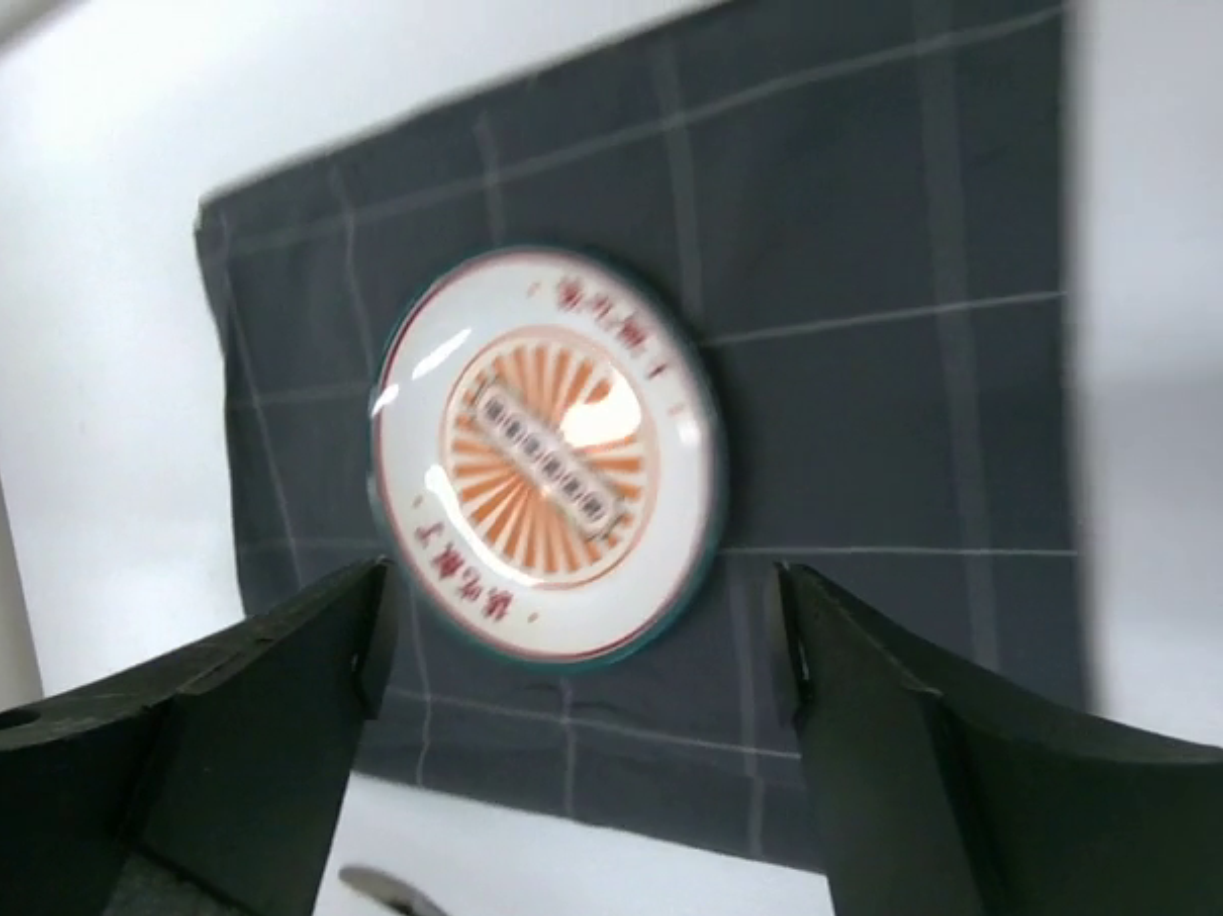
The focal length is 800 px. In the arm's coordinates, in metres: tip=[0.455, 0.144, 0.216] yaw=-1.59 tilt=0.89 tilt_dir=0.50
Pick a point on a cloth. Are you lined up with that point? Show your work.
Cloth: at (827, 176)
Going straight down, the gripper lands at: (855, 473)
Gap right in the picture ≈ -0.013 m
Gap up in the picture ≈ 0.113 m
Picture right, in the arm's axes = (cos(yaw), sin(yaw)) = (cos(-1.59), sin(-1.59)) = (-0.019, -1.000)
Picture up, in the arm's axes = (-sin(yaw), cos(yaw)) = (1.000, -0.019)
Move = gap right × picture right + gap up × picture up = -0.013 × (-0.019, -1.000) + 0.113 × (1.000, -0.019) = (0.113, 0.011) m
Goal = tip + move = (0.455, 0.144) + (0.113, 0.011) = (0.568, 0.155) m
Length of the move = √(0.113² + 0.011²) = 0.114 m
Lined up (within 0.02 m)? 0.114 ≥ 0.02, so no
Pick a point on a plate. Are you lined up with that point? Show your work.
Plate: at (544, 415)
Going straight down, the gripper lands at: (855, 473)
Gap right in the picture ≈ -0.146 m
Gap up in the picture ≈ 0.018 m
Picture right, in the arm's axes = (cos(yaw), sin(yaw)) = (cos(-1.59), sin(-1.59)) = (-0.019, -1.000)
Picture up, in the arm's axes = (-sin(yaw), cos(yaw)) = (1.000, -0.019)
Move = gap right × picture right + gap up × picture up = -0.146 × (-0.019, -1.000) + 0.018 × (1.000, -0.019) = (0.021, 0.146) m
Goal = tip + move = (0.455, 0.144) + (0.021, 0.146) = (0.476, 0.290) m
Length of the move = √(0.021² + 0.146²) = 0.148 m
Lined up (within 0.02 m)? 0.148 ≥ 0.02, so no
